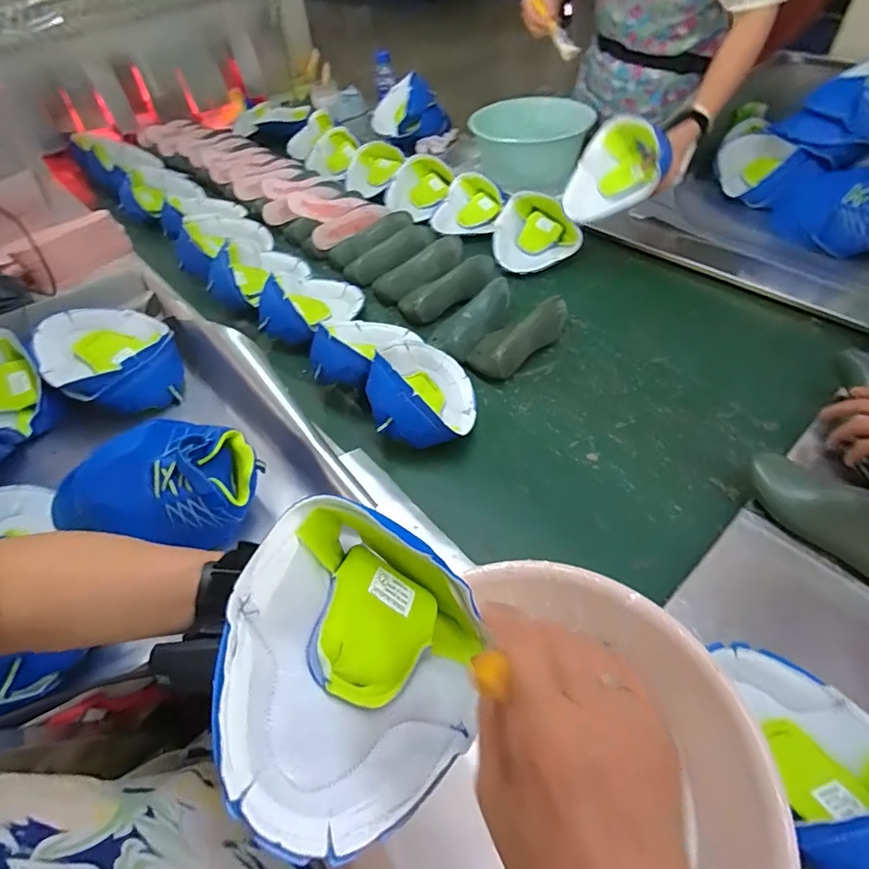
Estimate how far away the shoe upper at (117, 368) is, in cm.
78.8
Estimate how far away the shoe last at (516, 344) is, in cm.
86.1
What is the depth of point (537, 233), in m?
1.003
